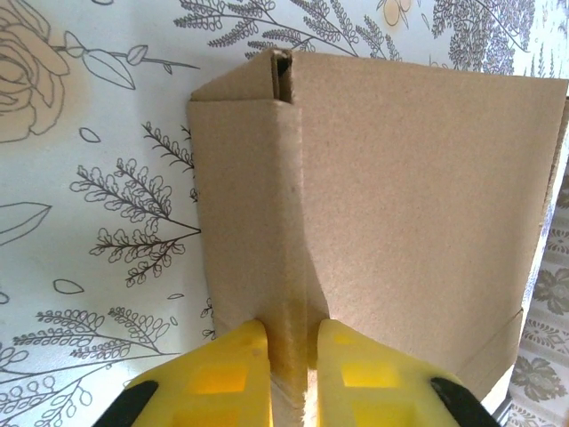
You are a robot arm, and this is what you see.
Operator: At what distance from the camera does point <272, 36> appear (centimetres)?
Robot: approx. 10.8 cm
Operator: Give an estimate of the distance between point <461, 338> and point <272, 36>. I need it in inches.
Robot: approx. 6.2 in
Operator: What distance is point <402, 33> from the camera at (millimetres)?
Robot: approx. 152 mm
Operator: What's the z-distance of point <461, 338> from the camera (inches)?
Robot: approx. 6.5 in
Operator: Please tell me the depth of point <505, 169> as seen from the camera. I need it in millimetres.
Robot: approx. 152 mm
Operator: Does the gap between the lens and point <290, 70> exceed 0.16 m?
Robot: no
